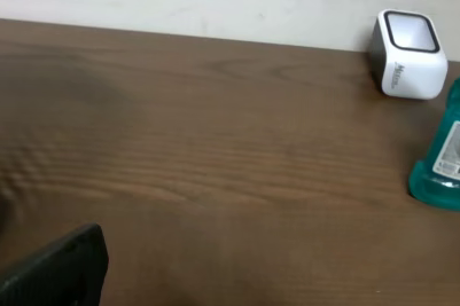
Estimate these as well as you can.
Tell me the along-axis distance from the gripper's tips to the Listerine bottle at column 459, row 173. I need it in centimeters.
19.8 centimeters
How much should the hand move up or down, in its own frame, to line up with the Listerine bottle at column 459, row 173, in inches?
down: 4.6 inches
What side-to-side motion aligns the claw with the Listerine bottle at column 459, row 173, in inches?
right: 6.1 inches
